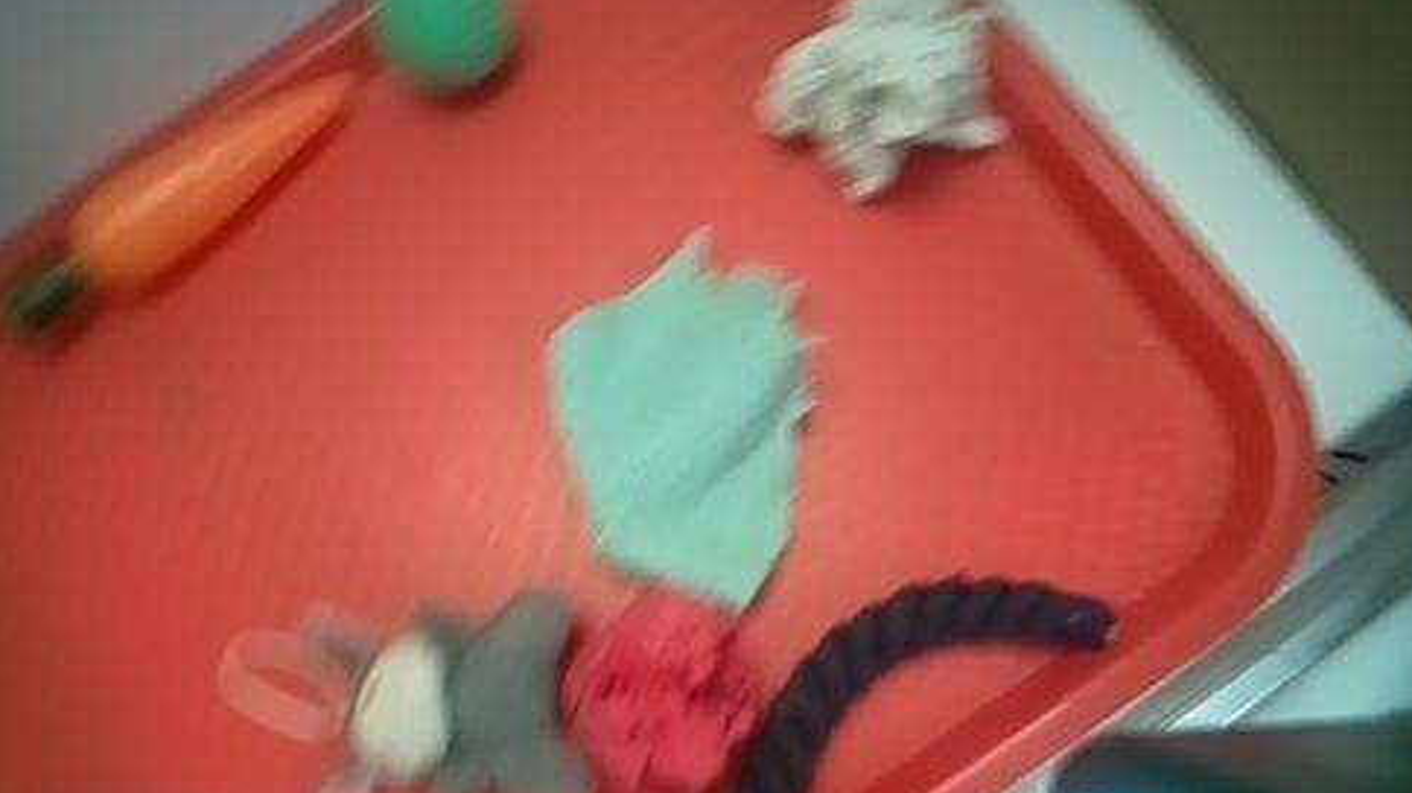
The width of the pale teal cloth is 6.6 cm.
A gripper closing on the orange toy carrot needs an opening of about 3.2 cm.
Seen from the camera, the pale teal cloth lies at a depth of 25.9 cm.
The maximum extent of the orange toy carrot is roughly 12.7 cm.
